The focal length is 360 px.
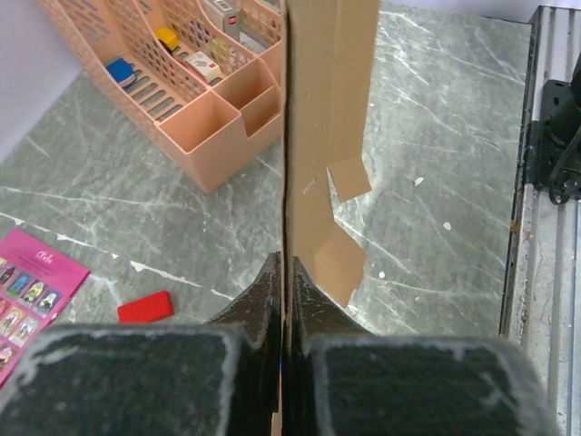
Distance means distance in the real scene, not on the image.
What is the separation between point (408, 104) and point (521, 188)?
195 millimetres

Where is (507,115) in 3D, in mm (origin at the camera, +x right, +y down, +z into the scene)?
(318, -152, 512)

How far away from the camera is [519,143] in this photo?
0.490m

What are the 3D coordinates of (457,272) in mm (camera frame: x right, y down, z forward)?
(196, 61, 412)

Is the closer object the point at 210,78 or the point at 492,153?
the point at 492,153

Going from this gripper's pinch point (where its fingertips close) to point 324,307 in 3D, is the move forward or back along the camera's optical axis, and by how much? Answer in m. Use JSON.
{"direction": "back", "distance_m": 0.056}

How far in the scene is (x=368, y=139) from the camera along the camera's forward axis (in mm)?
506

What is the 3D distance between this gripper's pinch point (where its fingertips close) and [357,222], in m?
0.311

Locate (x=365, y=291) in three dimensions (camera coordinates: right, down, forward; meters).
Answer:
(0.087, 0.081, 0.408)

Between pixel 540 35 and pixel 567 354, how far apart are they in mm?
511

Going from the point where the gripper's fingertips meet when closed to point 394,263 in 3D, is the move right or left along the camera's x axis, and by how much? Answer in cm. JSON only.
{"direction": "right", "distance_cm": 12.3}

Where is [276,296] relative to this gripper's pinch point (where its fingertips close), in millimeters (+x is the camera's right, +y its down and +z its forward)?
(-5, 3, -50)

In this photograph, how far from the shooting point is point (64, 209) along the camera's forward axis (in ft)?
1.588

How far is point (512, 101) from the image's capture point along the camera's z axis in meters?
0.524

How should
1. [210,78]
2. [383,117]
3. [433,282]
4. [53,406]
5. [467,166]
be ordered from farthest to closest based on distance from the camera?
[210,78]
[383,117]
[467,166]
[433,282]
[53,406]

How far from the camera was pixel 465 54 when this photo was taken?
22.64 inches

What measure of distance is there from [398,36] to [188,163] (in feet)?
1.416

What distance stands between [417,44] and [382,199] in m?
0.313

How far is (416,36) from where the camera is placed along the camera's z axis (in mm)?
600

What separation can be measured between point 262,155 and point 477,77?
1.176 feet

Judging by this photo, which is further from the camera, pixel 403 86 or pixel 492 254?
pixel 403 86

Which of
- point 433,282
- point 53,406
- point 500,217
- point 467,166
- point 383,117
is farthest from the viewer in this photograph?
point 383,117

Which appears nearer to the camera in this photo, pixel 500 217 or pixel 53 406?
pixel 53 406

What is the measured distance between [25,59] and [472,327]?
715 mm

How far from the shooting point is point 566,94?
0.508 m

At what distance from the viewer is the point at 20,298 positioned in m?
0.424

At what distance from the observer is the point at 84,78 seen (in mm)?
601
